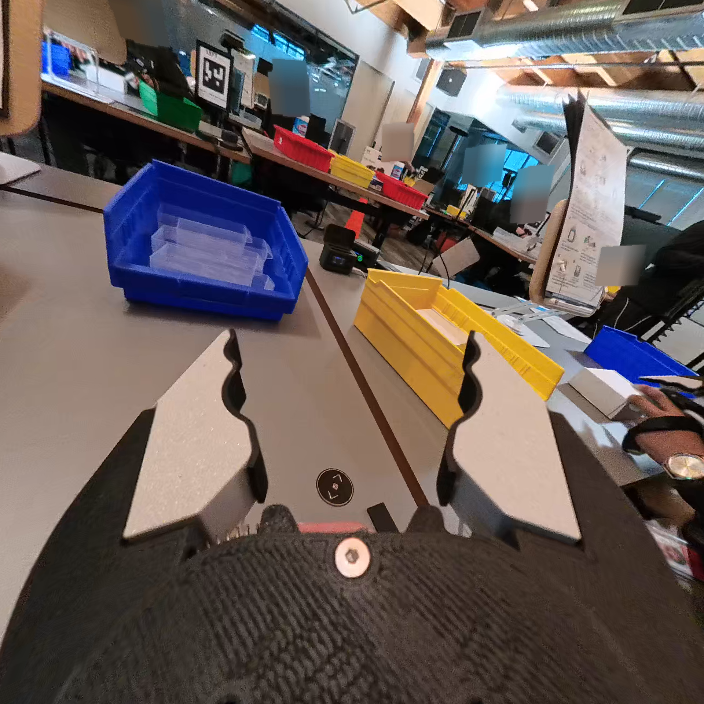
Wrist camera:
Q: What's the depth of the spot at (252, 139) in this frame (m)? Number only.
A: 1.7
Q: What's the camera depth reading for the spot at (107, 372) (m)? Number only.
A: 0.3
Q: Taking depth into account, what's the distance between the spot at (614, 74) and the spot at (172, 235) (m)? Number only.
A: 6.9
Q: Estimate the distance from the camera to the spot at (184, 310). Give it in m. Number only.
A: 0.4
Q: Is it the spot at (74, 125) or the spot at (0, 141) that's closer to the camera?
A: spot at (74, 125)
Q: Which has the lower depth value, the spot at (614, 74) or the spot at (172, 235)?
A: spot at (172, 235)
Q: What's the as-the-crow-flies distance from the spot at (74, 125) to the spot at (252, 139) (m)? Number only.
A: 0.8
